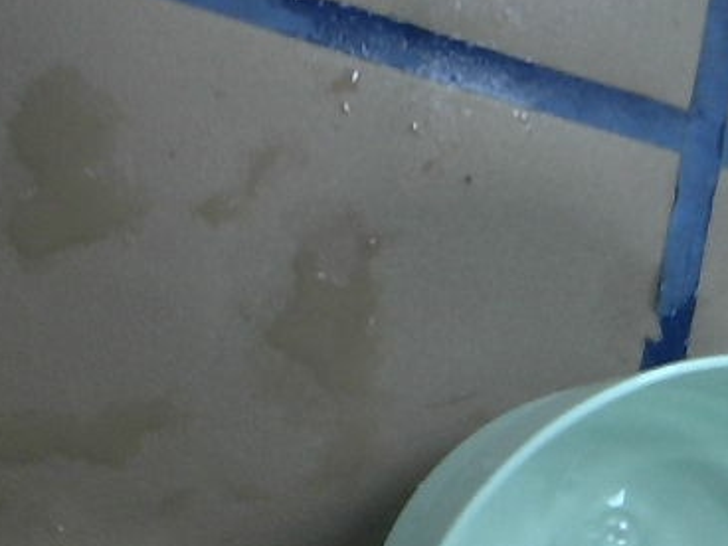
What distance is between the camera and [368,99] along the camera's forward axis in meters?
0.187

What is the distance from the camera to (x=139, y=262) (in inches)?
6.85

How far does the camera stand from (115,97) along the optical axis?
0.174 meters

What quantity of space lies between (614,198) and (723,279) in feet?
0.101

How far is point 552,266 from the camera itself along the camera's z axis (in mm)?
196

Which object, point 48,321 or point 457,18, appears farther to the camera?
point 457,18

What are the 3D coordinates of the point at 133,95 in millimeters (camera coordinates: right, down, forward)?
(-45, -34, 175)

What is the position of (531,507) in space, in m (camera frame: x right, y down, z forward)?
(0.033, 0.046, 0.187)

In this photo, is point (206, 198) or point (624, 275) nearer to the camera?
point (206, 198)

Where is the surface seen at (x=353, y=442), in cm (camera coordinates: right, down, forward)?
(-0.2, 3.3, 18.4)

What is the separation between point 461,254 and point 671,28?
7.1cm

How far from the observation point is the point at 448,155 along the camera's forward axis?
7.51 inches

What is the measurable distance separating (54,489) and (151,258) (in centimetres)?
4.6

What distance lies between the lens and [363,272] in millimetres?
185

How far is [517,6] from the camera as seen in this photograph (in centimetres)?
19.6

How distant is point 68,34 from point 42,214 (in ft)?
0.115

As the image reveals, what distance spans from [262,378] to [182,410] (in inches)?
0.64

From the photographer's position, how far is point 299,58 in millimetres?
183

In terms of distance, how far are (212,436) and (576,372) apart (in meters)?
0.076

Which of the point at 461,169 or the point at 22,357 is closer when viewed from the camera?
the point at 22,357

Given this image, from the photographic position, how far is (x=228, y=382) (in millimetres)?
178
